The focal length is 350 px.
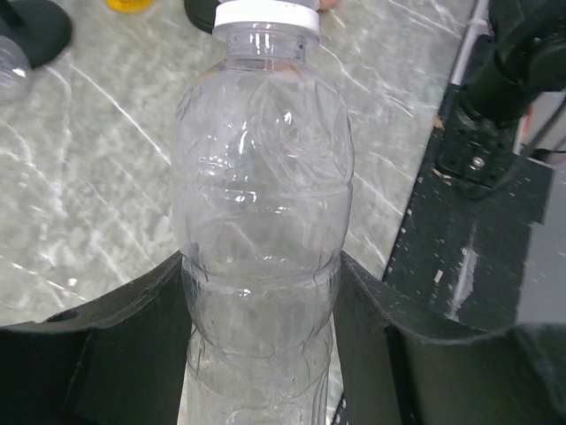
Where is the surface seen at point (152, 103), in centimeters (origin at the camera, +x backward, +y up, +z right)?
(-38.3, 12.4, -14.4)

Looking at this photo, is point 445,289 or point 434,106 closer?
point 445,289

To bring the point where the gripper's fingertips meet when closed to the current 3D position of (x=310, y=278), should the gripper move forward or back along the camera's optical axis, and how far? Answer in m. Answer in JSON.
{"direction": "back", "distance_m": 0.040}

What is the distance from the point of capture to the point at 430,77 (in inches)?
15.67

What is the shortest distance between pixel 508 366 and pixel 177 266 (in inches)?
3.95

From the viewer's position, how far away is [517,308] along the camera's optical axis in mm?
300

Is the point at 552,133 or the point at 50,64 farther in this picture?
the point at 50,64

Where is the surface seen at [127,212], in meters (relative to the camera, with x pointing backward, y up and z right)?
(-0.335, 0.002, -0.150)

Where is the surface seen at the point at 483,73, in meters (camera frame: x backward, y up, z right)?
(-0.331, 0.136, 0.195)

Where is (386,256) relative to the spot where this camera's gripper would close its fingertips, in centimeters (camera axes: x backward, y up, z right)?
(-17.1, -2.1, 10.3)

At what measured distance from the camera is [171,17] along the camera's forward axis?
0.432 meters

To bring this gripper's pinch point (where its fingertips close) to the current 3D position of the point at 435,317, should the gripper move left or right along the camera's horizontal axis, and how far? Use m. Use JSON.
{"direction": "right", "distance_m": 0.041}

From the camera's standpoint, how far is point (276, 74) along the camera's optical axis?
0.099m

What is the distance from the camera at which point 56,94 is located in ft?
1.271

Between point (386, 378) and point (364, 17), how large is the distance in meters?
0.468

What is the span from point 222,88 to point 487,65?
32.6cm

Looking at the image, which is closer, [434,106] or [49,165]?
[49,165]

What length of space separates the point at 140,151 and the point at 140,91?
0.080 meters

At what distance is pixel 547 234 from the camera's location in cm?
32.5

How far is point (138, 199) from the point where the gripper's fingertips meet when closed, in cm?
23.6

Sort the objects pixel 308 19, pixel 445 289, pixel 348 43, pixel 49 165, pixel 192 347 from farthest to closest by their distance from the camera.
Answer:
pixel 348 43, pixel 49 165, pixel 445 289, pixel 192 347, pixel 308 19

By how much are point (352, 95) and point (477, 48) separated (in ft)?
0.533

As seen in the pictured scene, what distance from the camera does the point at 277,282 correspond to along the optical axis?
0.343ft

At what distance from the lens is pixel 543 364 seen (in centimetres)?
3.3

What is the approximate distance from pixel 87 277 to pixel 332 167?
0.955ft

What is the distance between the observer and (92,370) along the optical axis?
0.062 metres

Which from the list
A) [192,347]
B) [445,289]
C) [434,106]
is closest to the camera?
[192,347]
